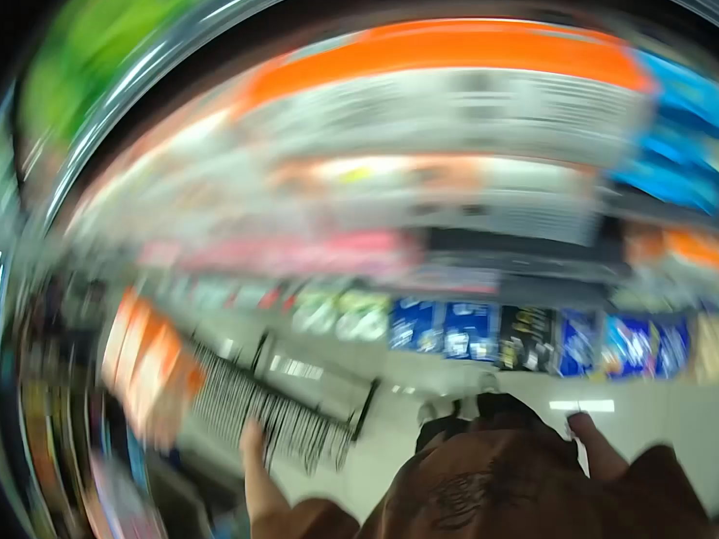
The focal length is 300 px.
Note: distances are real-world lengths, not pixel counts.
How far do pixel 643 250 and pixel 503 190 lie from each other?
42.5 cm

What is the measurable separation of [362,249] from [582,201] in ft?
1.173

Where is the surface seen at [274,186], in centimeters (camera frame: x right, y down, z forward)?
(-9.2, -8.8, 30.1)

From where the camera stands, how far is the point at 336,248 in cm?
51.8

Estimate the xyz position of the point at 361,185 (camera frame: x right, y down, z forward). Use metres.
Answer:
(0.000, -0.081, 0.280)

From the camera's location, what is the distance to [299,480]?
78.3cm

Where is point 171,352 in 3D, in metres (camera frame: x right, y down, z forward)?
(-0.565, 0.221, 0.725)

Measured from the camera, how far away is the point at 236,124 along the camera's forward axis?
20.8cm

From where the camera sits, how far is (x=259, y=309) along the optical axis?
172.2 centimetres

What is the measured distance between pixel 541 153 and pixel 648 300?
753 mm

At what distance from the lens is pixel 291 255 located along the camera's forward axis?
22.82 inches

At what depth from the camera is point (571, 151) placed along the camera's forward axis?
0.525 feet

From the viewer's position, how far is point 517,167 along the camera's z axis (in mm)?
204

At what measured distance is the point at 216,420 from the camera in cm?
92.0

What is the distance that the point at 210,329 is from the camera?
5.652 feet
